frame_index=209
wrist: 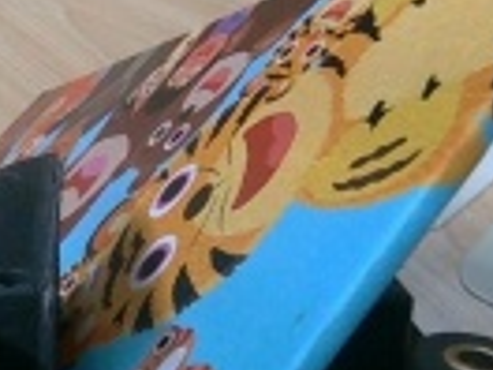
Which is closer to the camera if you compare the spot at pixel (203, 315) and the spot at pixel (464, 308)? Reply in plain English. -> The spot at pixel (203, 315) is closest.
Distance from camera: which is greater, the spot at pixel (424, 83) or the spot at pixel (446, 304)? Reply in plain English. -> The spot at pixel (446, 304), I'd say.
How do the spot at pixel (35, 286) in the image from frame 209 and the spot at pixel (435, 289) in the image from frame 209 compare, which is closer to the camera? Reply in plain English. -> The spot at pixel (35, 286) in the image from frame 209 sits closer.
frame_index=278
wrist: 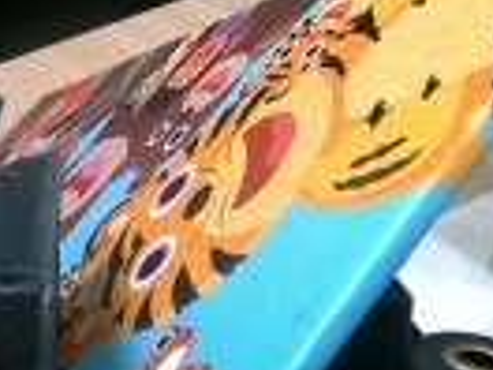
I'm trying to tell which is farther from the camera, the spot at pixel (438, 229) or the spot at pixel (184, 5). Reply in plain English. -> The farther one is the spot at pixel (184, 5).
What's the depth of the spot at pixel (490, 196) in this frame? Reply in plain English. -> Approximately 43.7 cm.
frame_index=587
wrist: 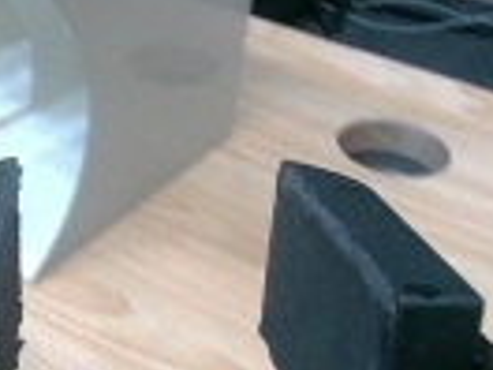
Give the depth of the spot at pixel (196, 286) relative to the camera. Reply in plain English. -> Approximately 30.1 cm.
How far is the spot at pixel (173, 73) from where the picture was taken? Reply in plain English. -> 31.4 cm, roughly.
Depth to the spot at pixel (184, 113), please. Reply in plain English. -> 33.8 cm.
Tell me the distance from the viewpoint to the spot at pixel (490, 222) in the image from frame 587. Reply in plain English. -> 35.7 cm, roughly.
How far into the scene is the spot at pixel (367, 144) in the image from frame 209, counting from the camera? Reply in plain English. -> About 8.3 cm from the camera.
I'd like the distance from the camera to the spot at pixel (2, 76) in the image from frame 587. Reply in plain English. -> I'd estimate 40.9 cm.
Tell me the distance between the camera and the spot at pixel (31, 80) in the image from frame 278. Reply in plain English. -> The spot at pixel (31, 80) in the image from frame 278 sits about 55.9 cm away.
